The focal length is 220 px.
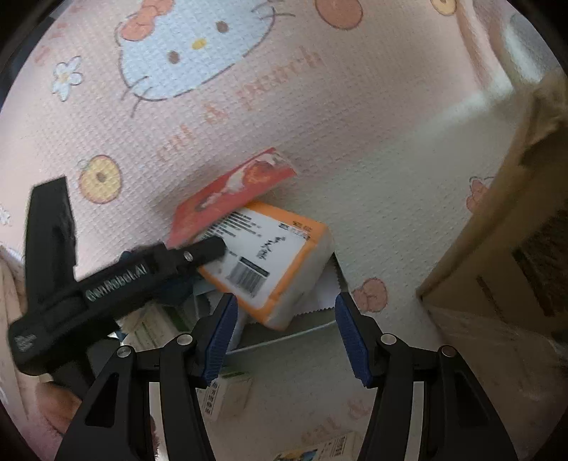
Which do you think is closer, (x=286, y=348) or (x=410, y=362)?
(x=410, y=362)

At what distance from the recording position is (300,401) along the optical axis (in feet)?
0.634

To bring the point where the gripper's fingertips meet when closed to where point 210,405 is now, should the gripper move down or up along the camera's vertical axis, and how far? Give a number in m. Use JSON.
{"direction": "down", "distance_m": 0.147}

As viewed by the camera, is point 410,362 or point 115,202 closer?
point 410,362

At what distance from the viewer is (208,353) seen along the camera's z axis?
0.225ft

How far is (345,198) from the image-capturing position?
276 mm

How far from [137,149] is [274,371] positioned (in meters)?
0.317

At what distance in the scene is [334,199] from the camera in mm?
281

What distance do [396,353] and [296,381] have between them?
18.7 centimetres

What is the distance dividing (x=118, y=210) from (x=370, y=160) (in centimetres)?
36.1

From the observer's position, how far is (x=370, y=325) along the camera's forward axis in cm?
8.2

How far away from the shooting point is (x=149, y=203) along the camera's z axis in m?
0.256

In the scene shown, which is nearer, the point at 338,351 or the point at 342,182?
the point at 338,351

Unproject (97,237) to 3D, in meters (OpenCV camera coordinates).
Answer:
(-0.258, 0.000, 0.226)

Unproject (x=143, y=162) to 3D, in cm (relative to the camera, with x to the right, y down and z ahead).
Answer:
(-18.0, -9.7, 23.0)

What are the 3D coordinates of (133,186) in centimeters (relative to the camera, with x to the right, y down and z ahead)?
(-19.7, -6.7, 23.6)

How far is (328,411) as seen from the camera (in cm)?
17.8

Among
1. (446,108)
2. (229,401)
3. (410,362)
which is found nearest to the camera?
(410,362)

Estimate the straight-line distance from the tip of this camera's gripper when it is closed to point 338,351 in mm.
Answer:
130

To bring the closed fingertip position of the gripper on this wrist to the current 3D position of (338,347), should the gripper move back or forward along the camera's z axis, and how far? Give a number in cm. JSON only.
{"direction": "forward", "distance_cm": 8.1}

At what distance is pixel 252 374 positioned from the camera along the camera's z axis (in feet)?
0.728

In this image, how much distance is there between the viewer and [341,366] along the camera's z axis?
20.0cm

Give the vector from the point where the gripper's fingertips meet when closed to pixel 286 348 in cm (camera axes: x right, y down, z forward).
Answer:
(0.3, 8.9, 9.7)

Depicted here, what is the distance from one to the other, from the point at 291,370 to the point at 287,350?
0.082 ft

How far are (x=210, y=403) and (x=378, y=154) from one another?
1.283 feet

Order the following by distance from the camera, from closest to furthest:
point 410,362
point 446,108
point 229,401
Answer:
point 410,362 < point 229,401 < point 446,108
